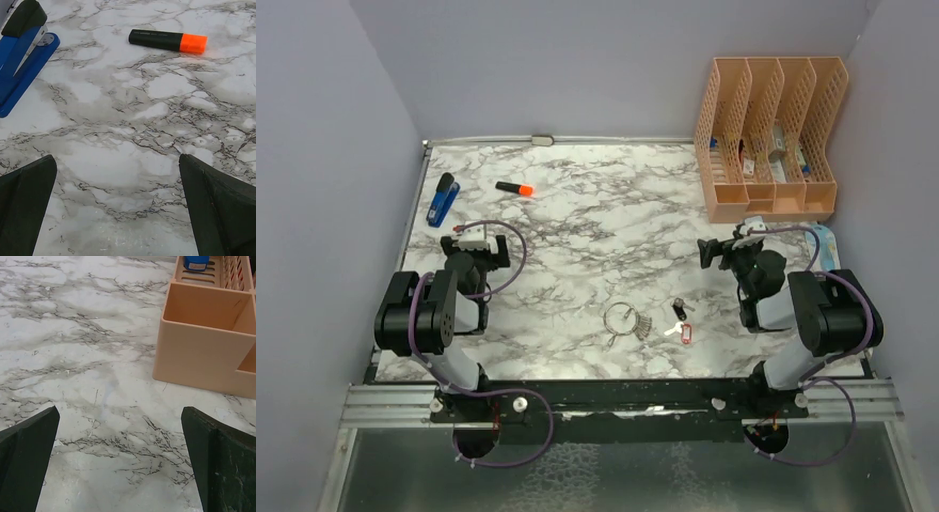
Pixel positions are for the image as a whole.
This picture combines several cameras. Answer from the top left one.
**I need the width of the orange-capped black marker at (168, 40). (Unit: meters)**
0.024

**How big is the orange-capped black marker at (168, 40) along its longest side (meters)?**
0.105

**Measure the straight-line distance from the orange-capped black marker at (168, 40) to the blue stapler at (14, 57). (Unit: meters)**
0.193

